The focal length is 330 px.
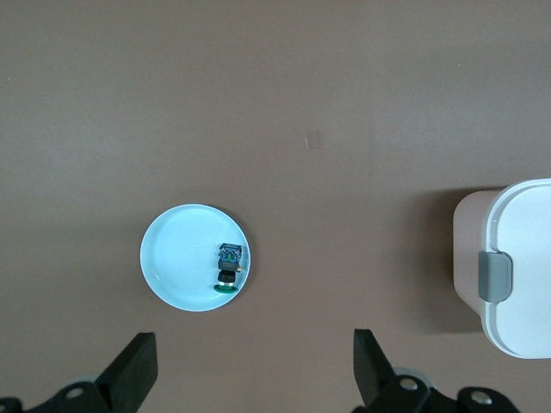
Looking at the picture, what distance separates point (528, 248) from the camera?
0.410m

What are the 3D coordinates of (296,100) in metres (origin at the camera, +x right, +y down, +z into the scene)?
(0.030, -0.179, 0.542)

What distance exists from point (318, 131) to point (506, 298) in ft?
1.159

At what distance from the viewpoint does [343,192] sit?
1.836ft

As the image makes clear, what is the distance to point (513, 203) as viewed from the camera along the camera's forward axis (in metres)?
0.404

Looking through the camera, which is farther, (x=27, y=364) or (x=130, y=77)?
(x=27, y=364)

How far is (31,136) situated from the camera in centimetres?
55.3

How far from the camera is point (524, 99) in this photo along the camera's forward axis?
0.539m

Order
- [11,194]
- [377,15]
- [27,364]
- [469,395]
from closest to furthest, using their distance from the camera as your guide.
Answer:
[469,395]
[377,15]
[11,194]
[27,364]

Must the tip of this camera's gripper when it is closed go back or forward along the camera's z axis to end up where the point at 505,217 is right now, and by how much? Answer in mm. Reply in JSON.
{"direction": "forward", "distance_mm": 242}

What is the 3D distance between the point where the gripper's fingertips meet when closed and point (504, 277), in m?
0.387

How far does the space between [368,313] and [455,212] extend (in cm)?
22.5

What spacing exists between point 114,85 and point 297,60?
301 mm

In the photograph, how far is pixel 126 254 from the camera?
0.576m

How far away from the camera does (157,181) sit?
0.560 metres

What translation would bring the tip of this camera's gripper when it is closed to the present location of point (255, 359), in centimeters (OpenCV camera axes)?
(-3.1, 20.5, 43.2)

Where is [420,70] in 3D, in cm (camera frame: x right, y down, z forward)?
(23.0, -22.6, 53.5)

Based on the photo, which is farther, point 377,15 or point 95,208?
point 95,208

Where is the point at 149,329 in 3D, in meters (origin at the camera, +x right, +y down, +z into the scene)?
(-0.230, 0.214, 0.591)

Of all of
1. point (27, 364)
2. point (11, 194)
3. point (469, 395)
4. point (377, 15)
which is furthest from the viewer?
point (27, 364)

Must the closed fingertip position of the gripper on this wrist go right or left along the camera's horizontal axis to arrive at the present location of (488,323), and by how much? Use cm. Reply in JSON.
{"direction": "right", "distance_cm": 28.5}

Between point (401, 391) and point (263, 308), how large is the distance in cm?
50.2

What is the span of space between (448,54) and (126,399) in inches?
24.27

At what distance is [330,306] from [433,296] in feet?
0.594

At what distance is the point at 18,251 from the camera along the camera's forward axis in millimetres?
577

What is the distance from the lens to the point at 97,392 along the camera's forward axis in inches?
4.07

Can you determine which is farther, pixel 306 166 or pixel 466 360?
pixel 466 360
